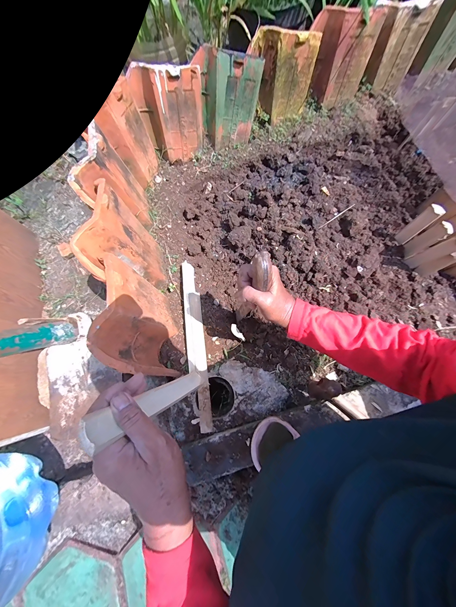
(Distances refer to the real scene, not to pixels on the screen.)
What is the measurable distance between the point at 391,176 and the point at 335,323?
2.280 feet

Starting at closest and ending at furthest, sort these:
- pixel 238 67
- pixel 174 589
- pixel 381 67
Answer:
pixel 174 589 → pixel 238 67 → pixel 381 67

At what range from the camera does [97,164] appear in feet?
1.54

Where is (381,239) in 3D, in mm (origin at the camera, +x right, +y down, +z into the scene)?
(458, -191, 657)

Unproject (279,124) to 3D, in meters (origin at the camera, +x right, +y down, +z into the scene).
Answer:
(0.178, -0.625, 0.764)

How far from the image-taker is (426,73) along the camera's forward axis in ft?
2.58

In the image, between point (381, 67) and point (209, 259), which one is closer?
point (209, 259)

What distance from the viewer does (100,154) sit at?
1.573ft

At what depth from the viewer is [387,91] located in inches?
31.33

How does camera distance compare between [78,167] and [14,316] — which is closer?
[78,167]

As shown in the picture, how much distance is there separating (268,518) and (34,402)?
581mm

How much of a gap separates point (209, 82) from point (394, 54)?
1.997 ft

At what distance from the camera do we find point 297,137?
760mm

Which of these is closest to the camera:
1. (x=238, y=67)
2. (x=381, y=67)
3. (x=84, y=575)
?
(x=84, y=575)

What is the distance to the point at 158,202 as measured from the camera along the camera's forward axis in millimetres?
723

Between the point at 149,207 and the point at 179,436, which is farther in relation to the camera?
the point at 149,207

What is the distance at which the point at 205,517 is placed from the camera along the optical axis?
47.0cm

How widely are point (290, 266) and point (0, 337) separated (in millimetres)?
575

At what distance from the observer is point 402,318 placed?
0.59m

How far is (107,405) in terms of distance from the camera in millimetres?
220

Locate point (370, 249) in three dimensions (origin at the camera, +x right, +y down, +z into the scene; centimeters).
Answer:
(39.2, -14.8, 60.4)

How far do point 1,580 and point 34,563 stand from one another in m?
0.05

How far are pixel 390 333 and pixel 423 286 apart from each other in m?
0.44
